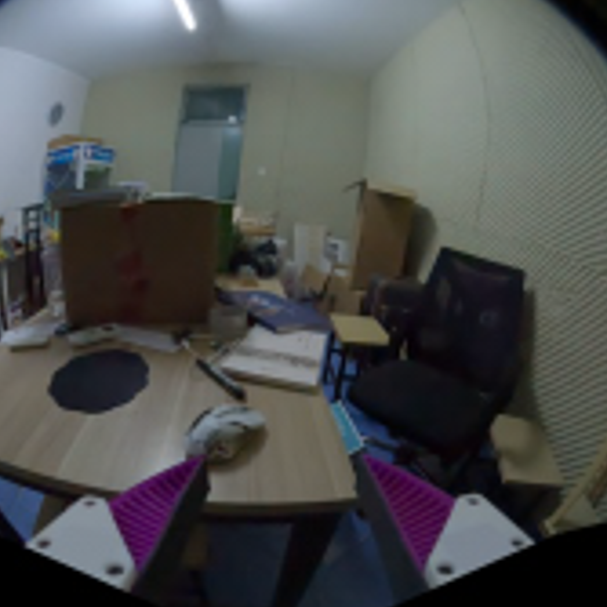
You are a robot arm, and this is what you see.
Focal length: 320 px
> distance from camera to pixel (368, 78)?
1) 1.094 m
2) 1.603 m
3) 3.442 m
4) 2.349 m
3)
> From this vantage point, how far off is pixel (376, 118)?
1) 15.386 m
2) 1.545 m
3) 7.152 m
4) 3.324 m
4)
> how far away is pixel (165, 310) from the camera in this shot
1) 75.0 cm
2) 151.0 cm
1)
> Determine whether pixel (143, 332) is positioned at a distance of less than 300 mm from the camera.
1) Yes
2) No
2)
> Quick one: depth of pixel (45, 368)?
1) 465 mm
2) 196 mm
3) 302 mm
1)
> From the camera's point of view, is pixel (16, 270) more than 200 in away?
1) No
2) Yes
1)
